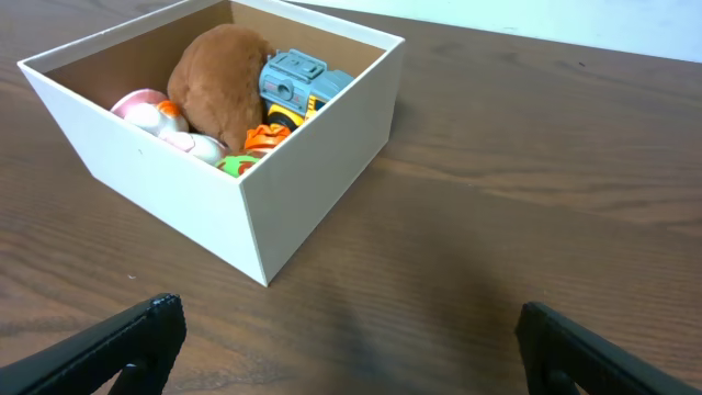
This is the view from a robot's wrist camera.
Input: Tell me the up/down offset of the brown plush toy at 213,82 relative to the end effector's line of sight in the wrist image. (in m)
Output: Up: 0.037 m
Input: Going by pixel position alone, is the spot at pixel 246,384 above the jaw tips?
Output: No
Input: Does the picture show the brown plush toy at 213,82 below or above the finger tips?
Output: Above
